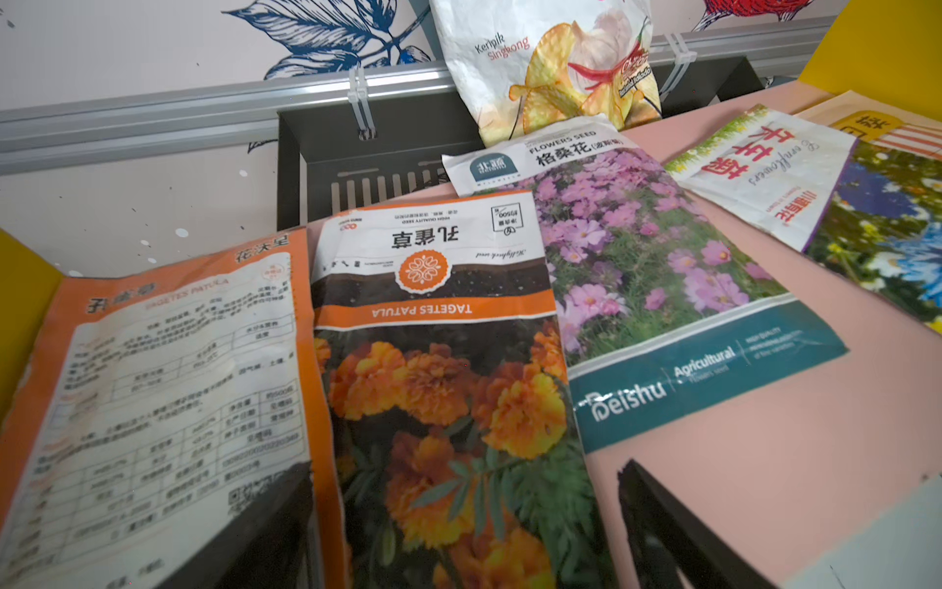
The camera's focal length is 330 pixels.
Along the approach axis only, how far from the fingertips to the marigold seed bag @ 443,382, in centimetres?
2.9 cm.
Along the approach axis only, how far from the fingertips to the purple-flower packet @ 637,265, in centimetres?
6.9 cm.
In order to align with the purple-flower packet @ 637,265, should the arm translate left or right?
Right.
